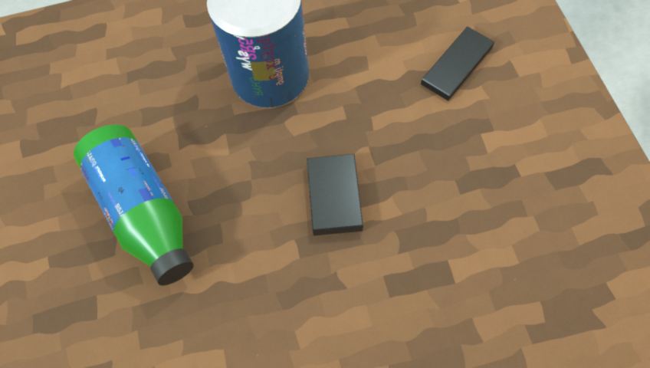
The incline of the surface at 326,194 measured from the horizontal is 0°.
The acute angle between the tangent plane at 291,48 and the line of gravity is 0°.
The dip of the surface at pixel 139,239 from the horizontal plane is 36°.
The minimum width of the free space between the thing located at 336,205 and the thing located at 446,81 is 10.1 centimeters.
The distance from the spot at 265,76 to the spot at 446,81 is 16.7 centimeters.
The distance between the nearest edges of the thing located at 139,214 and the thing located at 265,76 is 9.8 centimeters.
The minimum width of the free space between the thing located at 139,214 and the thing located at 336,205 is 9.8 centimeters.
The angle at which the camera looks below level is 66°.
